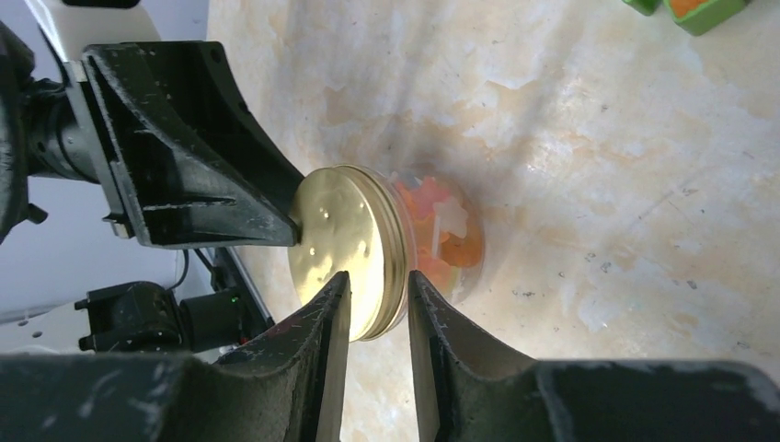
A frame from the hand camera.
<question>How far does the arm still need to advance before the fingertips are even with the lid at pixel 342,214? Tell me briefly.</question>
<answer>Still 0.037 meters.</answer>
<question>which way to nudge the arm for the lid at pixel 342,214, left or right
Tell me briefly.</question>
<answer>Left, no doubt.</answer>
